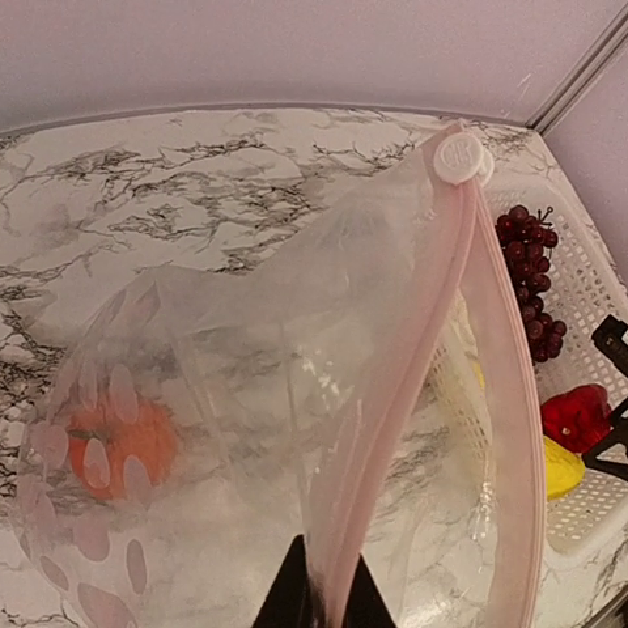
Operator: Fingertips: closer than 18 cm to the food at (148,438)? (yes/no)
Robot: No.
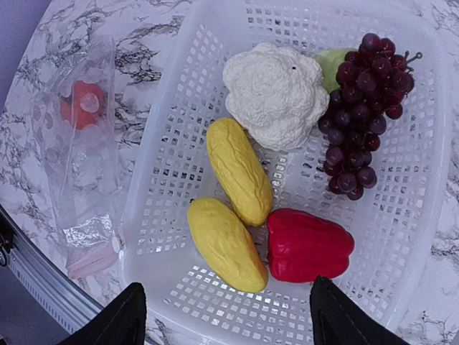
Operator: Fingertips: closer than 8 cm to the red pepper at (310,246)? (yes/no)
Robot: No.
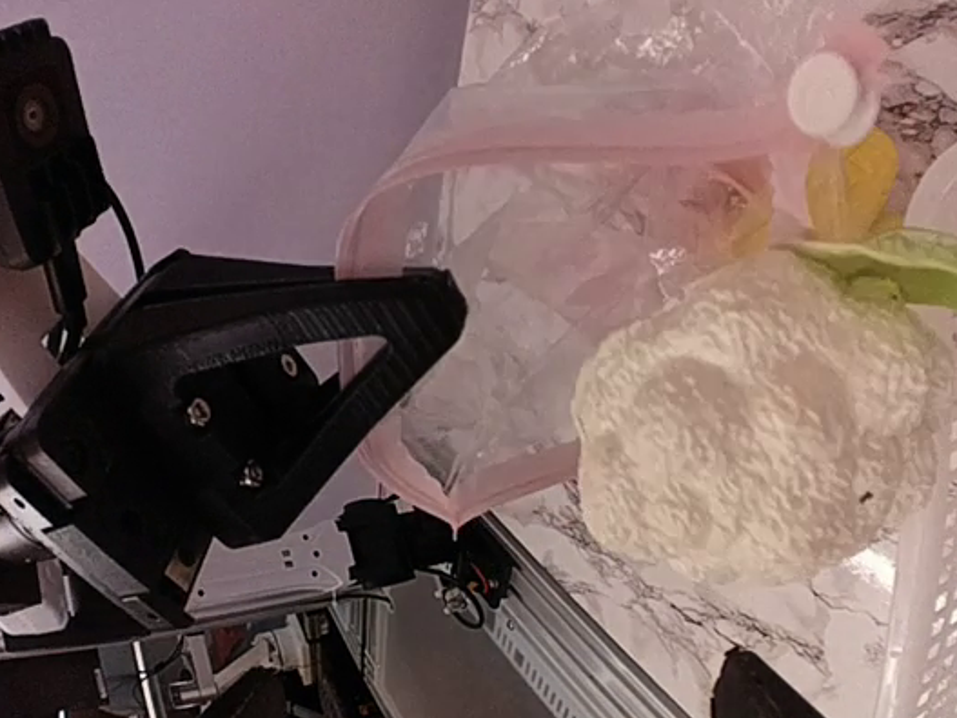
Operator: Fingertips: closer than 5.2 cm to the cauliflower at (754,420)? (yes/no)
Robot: No.
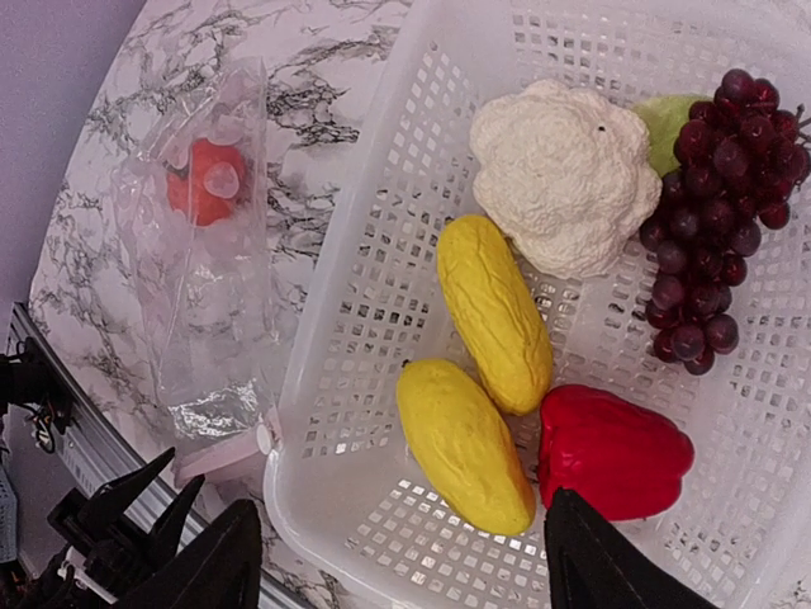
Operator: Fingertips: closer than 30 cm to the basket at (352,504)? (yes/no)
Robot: Yes.
